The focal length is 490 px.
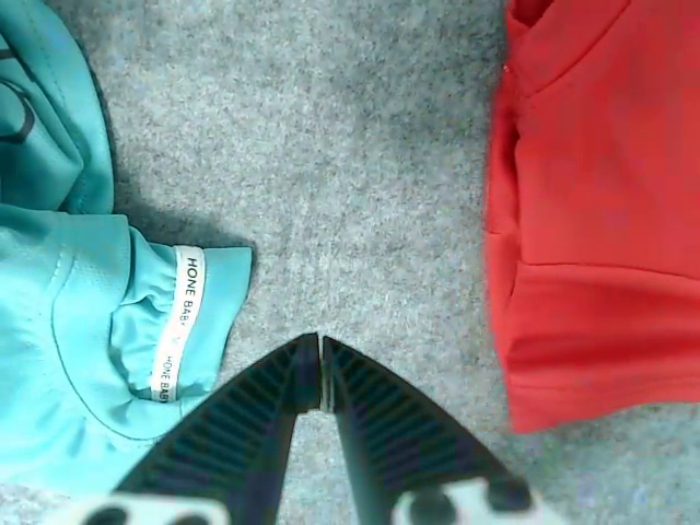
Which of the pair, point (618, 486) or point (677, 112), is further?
point (618, 486)

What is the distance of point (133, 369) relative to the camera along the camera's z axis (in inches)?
7.79

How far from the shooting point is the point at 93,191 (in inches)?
7.02

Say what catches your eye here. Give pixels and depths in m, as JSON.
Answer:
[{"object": "teal shirt", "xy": [76, 317], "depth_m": 0.176}]

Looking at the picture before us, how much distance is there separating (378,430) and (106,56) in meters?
0.151

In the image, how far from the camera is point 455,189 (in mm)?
188

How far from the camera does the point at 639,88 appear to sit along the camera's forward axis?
17.1 centimetres

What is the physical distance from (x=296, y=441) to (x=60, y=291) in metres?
0.123

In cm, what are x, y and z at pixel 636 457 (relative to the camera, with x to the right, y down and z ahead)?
(14.2, 9.5, 24.4)

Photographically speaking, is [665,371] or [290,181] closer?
[290,181]

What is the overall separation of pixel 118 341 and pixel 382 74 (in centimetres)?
13.9

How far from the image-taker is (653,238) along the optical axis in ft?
0.620

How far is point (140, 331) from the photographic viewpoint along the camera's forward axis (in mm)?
190

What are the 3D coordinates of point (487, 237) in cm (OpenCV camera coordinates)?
(5.5, -1.0, 19.4)

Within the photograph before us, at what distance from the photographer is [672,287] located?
0.645 feet

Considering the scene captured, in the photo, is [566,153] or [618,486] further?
[618,486]

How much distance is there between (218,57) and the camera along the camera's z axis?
0.547ft
